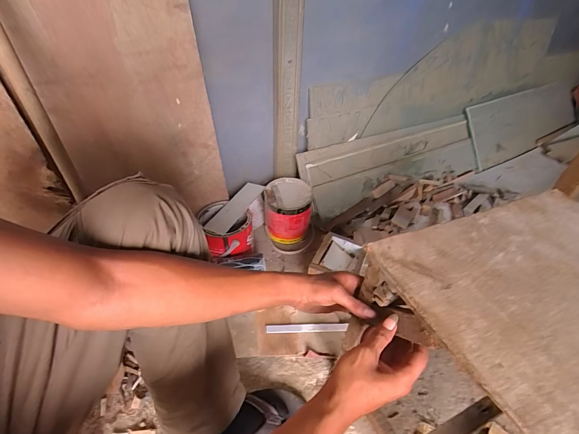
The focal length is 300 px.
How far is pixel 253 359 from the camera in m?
0.683

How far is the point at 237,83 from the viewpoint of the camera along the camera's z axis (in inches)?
32.47

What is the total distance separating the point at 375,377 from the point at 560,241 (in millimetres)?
320

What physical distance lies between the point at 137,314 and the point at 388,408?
0.565 m

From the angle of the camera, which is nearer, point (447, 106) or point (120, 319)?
point (120, 319)

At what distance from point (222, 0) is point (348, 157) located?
1.958 feet

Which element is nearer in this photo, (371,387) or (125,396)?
(371,387)

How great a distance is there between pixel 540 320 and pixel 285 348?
1.654 feet

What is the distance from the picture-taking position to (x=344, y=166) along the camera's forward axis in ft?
3.476

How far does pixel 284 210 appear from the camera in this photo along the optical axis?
0.880m

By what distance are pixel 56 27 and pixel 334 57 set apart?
0.955 m

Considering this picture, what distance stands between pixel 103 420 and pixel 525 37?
2.118 meters

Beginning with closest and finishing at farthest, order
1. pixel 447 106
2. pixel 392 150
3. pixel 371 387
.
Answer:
pixel 371 387 → pixel 392 150 → pixel 447 106

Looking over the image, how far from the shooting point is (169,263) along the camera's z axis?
33.3 cm

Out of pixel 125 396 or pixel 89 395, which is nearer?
pixel 89 395

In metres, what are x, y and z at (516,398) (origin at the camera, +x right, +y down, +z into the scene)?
(0.190, 0.152, 0.249)

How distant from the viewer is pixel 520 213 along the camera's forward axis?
447mm

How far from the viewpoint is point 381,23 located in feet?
3.540

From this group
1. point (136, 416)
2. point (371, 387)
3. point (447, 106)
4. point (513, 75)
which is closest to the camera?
point (371, 387)

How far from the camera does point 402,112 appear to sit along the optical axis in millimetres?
1163

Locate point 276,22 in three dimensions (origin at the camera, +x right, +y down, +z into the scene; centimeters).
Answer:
(-3.4, -49.8, 76.0)

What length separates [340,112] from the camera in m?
1.033

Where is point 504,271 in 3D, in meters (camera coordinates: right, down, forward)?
(0.261, 0.066, 0.361)
